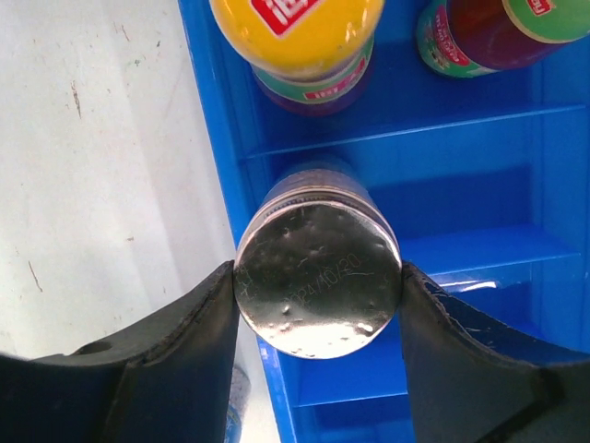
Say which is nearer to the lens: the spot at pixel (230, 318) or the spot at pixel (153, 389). spot at pixel (153, 389)
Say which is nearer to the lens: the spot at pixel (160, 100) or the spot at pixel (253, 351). spot at pixel (160, 100)
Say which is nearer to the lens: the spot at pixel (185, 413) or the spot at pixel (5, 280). spot at pixel (185, 413)
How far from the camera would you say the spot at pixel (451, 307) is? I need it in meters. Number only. 0.094
